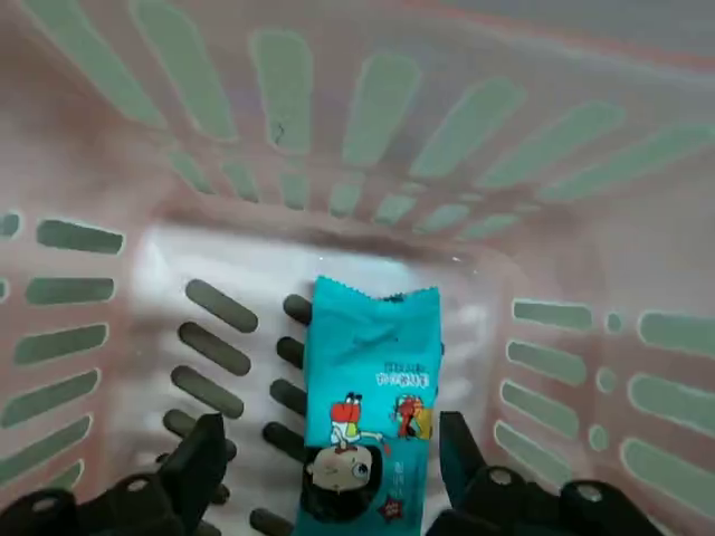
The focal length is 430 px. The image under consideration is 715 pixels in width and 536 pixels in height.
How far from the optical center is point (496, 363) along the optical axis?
0.601 ft

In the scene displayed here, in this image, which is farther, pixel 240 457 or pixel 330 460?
pixel 240 457

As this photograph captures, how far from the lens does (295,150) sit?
0.102 m

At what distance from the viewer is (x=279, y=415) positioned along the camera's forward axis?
183 mm

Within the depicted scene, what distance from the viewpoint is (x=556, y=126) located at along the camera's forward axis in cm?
7.3

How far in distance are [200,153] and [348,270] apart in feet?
0.286

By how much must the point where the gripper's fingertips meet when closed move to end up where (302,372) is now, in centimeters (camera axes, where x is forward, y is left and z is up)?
(2.9, 1.6, 1.1)

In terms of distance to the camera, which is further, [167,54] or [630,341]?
[630,341]

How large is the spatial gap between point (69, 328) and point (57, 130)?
0.220 ft

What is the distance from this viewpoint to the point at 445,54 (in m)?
0.057

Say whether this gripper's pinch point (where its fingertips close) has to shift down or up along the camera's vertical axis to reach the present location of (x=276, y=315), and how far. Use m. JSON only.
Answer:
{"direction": "up", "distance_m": 0.035}

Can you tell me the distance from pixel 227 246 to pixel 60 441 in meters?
0.089

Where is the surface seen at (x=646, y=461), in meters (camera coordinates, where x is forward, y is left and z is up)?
(0.107, -0.072, -0.048)

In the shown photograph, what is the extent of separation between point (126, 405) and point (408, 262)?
5.11 inches

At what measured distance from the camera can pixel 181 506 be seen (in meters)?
0.111

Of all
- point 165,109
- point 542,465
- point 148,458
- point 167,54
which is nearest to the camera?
point 167,54

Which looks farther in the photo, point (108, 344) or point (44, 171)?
point (108, 344)

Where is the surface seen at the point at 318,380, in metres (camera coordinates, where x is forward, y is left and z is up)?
(0.152, 0.014, -0.039)

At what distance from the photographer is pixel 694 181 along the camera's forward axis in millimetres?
81

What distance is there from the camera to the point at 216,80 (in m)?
0.075

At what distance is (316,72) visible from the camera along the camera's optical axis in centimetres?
6.7

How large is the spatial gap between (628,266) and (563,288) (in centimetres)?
3.0

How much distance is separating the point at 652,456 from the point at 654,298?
0.039 m

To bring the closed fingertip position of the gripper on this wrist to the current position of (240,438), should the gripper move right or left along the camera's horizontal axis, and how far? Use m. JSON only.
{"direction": "left", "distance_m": 0.041}

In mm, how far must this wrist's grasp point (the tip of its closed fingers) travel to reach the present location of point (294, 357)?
39

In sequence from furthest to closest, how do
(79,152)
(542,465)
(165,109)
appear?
(542,465), (79,152), (165,109)

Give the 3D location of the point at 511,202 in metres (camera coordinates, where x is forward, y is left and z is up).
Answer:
(0.118, -0.042, 0.018)
